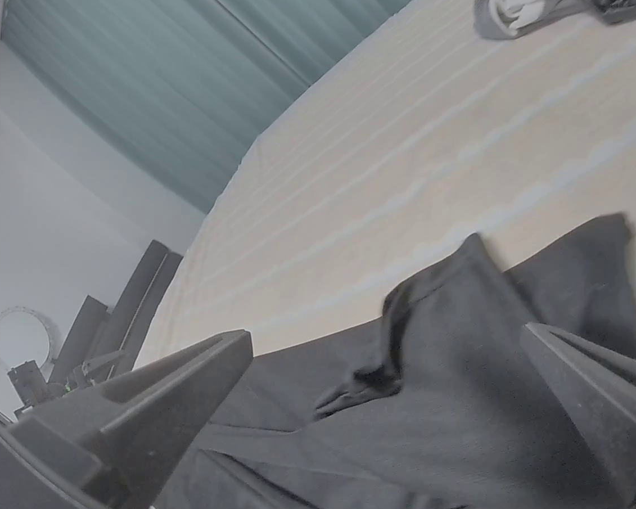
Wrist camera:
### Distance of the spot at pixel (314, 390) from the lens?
0.222 metres.

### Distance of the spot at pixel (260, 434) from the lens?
0.241 metres.

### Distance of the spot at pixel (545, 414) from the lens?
0.094 metres.

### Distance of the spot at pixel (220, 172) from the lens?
2.191 metres.

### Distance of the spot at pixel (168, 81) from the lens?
1.590 metres.

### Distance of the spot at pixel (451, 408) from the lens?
0.135 metres.

